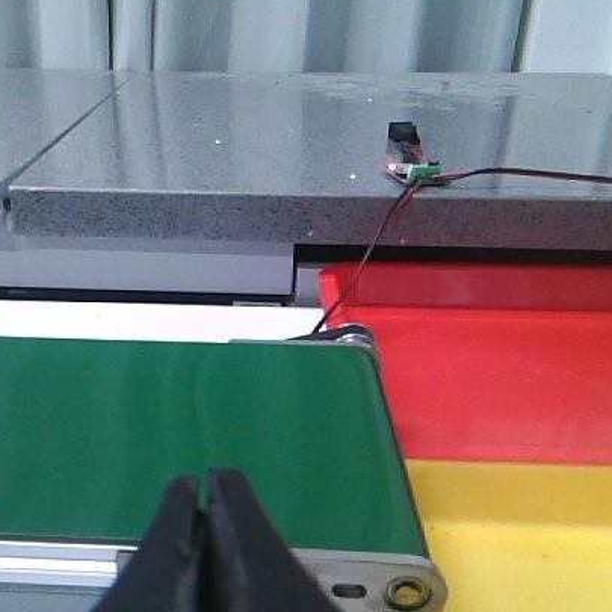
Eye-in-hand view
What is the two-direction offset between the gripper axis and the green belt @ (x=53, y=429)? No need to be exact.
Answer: left by 7 cm / down by 9 cm
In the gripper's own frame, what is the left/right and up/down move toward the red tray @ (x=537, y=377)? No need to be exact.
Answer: right by 22 cm / down by 13 cm
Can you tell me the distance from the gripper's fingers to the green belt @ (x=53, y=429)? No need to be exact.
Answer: about 22 cm
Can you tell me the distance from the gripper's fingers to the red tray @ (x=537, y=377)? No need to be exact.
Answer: about 44 cm
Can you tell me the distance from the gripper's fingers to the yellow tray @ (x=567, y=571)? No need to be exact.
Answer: about 29 cm
